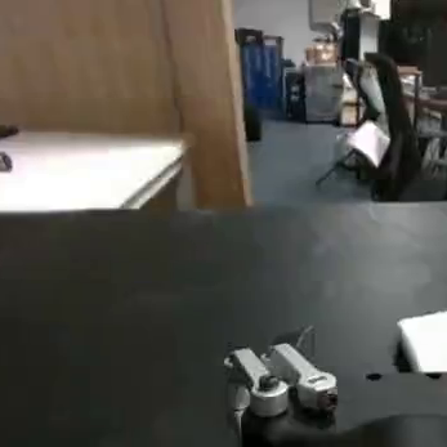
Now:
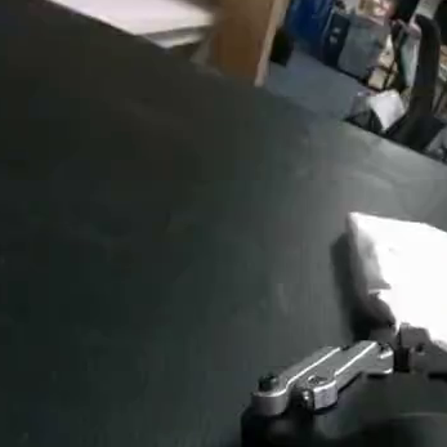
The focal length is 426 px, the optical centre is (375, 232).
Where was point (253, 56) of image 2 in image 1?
[233, 168]
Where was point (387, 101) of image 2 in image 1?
[366, 135]
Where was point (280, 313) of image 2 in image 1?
out of view
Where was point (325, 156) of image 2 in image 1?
[341, 258]
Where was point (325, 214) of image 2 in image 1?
[368, 334]
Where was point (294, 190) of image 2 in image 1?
[328, 318]
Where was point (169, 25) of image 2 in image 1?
[149, 174]
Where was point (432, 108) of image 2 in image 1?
[411, 127]
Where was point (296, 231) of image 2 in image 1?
[349, 372]
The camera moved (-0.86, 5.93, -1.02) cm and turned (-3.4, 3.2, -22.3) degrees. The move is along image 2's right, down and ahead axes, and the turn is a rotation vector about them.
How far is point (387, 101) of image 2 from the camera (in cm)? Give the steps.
Match in image 1: (366, 135)
Lens distortion: small
Corrected for the turn = (366, 135) rotated by (3.4, -3.2, 22.3) degrees = (385, 108)
Parallax in y = 108 − 101 = 7 px, too small to triangulate
Depth by eye ≈ 348.7 cm
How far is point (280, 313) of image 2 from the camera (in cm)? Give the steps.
Match in image 1: out of view, so can't triangulate
Depth by eye ≈ 21.3 cm
